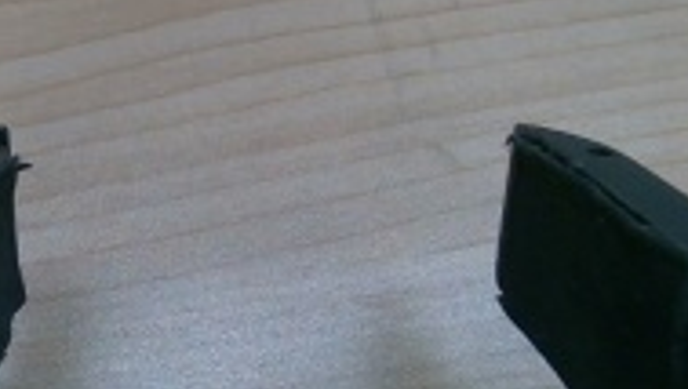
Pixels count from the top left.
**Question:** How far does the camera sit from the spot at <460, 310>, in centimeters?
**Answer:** Approx. 13.5 centimeters

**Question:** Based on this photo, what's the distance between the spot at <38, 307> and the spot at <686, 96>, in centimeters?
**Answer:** Approx. 12.3 centimeters

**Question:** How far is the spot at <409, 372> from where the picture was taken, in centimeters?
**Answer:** Approx. 12.9 centimeters

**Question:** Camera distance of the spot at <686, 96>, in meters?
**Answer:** Approx. 0.161 meters

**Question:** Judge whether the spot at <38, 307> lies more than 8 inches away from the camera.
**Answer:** No

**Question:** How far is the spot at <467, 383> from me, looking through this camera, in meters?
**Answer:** Approx. 0.130 meters

